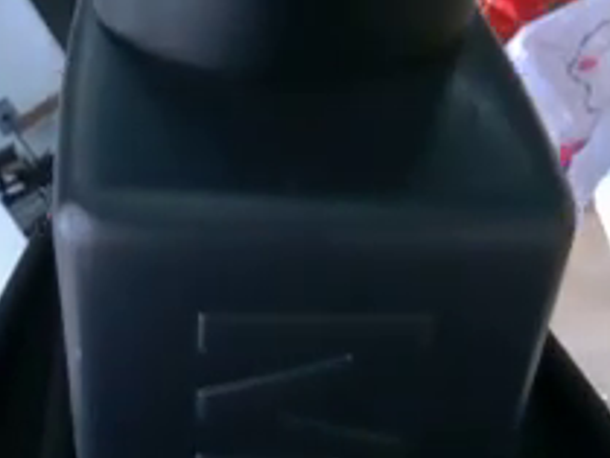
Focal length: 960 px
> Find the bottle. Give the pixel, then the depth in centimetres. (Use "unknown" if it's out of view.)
(x=290, y=126), 7 centimeters
